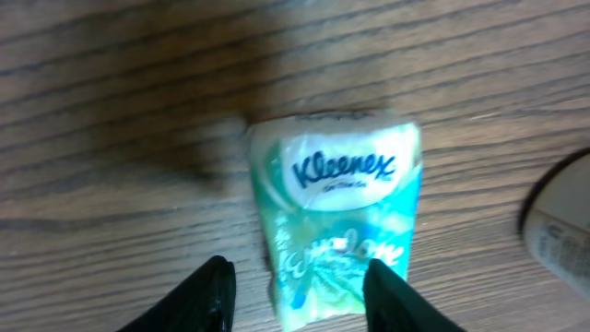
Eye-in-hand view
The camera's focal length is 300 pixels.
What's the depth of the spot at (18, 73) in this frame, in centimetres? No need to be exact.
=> 8 cm
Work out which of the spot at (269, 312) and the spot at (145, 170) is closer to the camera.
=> The spot at (145, 170)
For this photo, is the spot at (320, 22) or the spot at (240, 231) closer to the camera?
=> The spot at (320, 22)
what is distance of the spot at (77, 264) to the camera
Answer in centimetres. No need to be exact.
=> 11 cm
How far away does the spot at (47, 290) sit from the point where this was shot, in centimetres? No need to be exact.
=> 12 cm
